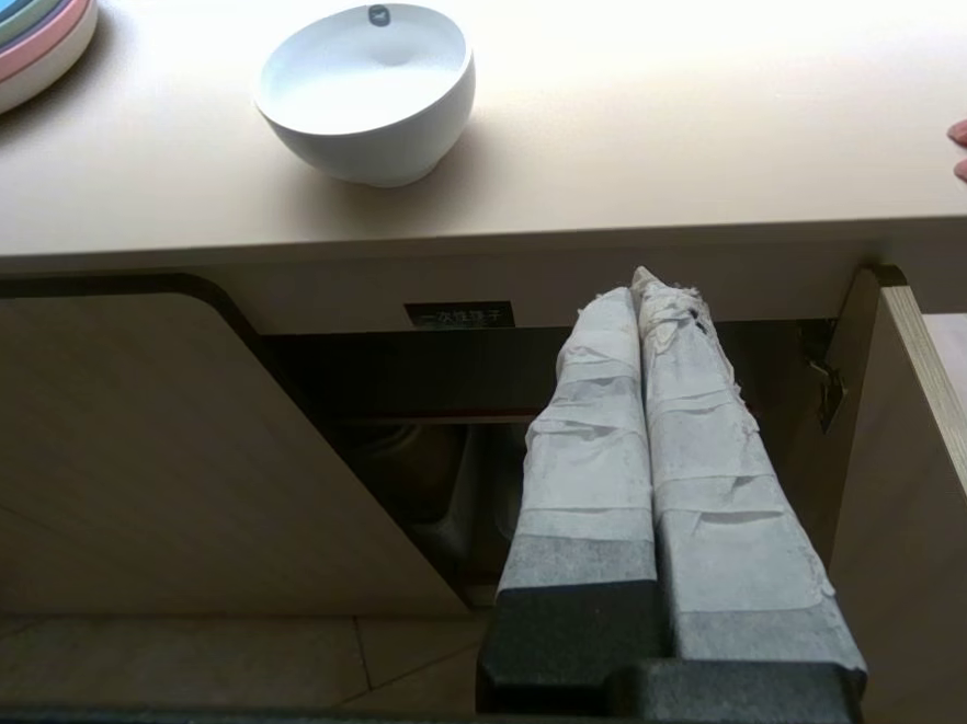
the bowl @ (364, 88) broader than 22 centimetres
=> Nope
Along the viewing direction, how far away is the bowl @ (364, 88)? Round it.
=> Close to 41 centimetres.
